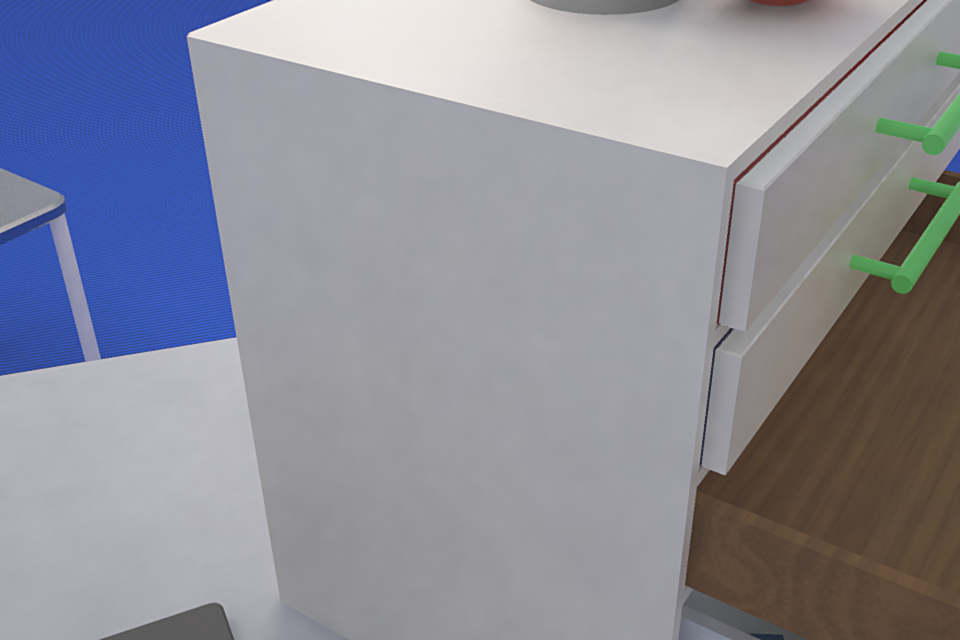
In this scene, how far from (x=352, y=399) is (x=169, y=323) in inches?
74.87

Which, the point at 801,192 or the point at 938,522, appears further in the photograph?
the point at 938,522

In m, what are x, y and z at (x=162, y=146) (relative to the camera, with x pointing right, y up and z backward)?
(-0.923, 0.504, -3.215)

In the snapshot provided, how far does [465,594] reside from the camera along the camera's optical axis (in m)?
0.654

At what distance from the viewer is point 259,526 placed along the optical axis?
0.851m

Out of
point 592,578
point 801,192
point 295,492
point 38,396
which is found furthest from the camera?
point 38,396

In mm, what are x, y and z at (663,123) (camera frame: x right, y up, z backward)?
(76, 82, -460)

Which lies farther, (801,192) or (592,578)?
(592,578)

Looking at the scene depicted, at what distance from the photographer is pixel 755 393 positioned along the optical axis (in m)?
0.516

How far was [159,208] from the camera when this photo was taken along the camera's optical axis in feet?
9.473

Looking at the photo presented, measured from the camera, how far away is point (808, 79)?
49.9 centimetres

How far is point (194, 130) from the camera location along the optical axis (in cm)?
330.8

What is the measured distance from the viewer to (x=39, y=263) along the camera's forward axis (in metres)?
2.657

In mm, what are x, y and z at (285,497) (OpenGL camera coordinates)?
(-126, -115, -717)

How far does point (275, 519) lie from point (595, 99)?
0.390m

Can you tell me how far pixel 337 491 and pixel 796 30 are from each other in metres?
0.373

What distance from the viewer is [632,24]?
0.566 meters

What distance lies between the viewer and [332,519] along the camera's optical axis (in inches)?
27.47

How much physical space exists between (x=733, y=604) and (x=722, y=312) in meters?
0.169

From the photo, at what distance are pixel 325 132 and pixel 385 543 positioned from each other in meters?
0.268

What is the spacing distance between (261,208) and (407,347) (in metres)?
0.109

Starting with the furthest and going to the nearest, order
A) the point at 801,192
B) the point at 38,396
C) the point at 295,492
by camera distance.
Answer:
the point at 38,396
the point at 295,492
the point at 801,192
